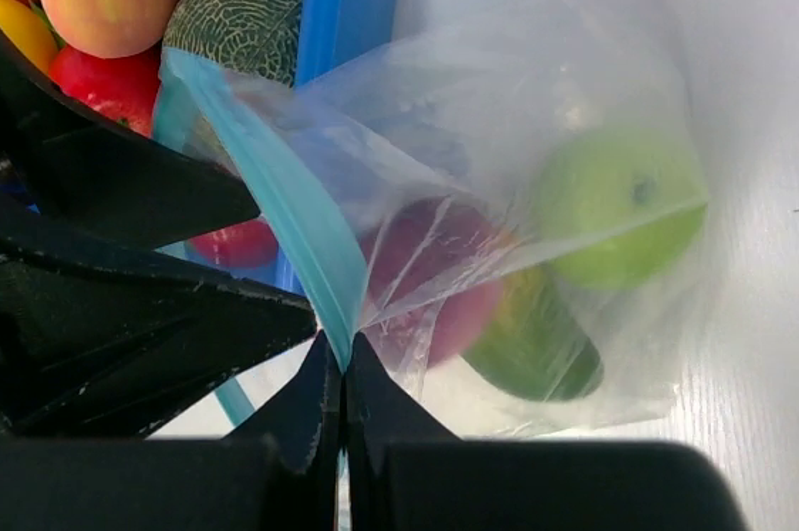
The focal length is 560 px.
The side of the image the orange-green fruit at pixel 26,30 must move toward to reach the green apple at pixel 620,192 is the right.
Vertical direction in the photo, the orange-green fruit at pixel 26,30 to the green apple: down.
